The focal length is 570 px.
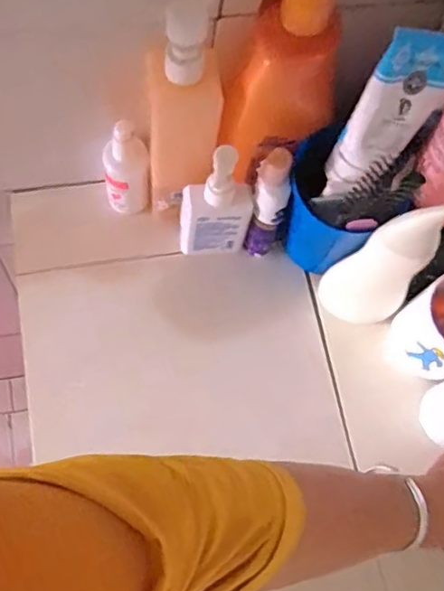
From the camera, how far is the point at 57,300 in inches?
22.84

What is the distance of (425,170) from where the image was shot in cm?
48.6

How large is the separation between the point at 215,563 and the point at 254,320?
12.73 inches

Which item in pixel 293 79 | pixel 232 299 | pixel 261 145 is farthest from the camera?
pixel 232 299

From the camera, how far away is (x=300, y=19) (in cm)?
42.1

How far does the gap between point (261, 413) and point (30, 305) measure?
260mm

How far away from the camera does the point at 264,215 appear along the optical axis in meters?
0.541

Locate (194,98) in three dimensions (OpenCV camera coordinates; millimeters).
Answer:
(-24, -155, 471)

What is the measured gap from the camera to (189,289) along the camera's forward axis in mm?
588

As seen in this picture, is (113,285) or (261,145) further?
(113,285)

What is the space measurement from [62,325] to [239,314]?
0.179 meters

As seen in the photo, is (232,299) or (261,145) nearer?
(261,145)

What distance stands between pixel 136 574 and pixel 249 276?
15.48 inches

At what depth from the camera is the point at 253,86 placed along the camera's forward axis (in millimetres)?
465

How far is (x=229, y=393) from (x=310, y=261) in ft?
0.527

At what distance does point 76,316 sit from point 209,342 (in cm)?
13.9

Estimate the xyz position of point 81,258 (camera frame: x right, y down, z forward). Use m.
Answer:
(-0.150, -0.038, 0.598)

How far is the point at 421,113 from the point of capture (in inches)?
18.16

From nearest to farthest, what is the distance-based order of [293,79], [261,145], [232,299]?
1. [293,79]
2. [261,145]
3. [232,299]

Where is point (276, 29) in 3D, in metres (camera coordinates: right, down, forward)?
(0.037, -0.188, 0.431)

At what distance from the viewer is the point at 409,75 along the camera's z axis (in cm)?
43.6

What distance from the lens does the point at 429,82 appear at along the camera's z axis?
1.454 feet
